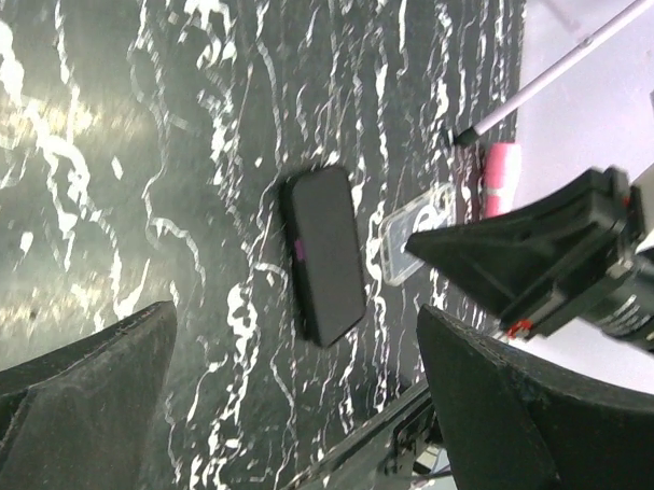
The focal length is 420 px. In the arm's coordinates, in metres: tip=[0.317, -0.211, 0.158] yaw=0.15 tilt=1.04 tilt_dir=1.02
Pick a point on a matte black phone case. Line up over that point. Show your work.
Matte black phone case: at (315, 198)
Spot straight below the gripper: (120, 267)
Gap right in the image ≈ 0.155 m
Gap up in the image ≈ 0.039 m
Image right, in the arm's axes = (cos(yaw), sin(yaw)) = (cos(0.15), sin(0.15)) = (0.989, 0.149)
Image up, in the arm's axes = (-sin(yaw), cos(yaw)) = (-0.149, 0.989)
Move = gap right × image right + gap up × image up = 0.155 × (0.989, 0.149) + 0.039 × (-0.149, 0.989) = (0.147, 0.062) m
New position = tip + move = (0.317, -0.211) + (0.147, 0.062) = (0.464, -0.149) m
Length of the move = √(0.147² + 0.062²) = 0.160 m
Lined up already (within 0.02 m)? 0.160 ≥ 0.02, so no
